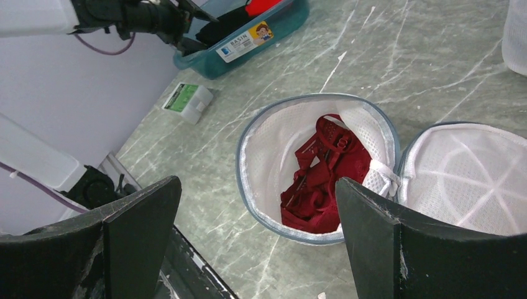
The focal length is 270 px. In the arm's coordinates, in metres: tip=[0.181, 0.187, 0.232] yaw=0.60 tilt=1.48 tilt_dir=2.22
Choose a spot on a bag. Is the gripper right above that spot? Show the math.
Bag: pixel (334, 146)
Spot straight below the gripper: (332, 237)
Offset right in the image ≈ -0.004 m
Offset up in the image ≈ 0.138 m
Image right, in the arm's axes = (cos(yaw), sin(yaw)) = (cos(0.60), sin(0.60)) = (0.825, 0.565)
Image up, in the arm's axes = (-sin(yaw), cos(yaw)) = (-0.565, 0.825)
Move = offset right · image right + offset up · image up = -0.004 · (0.825, 0.565) + 0.138 · (-0.565, 0.825) = (-0.081, 0.112) m
Target = tip + move = (0.181, 0.187) + (-0.081, 0.112) = (0.100, 0.299) m
Length of the move = √((-0.081)² + 0.112²) = 0.138 m
Lined up (within 0.02 m)? 0.138 ≥ 0.02, so no
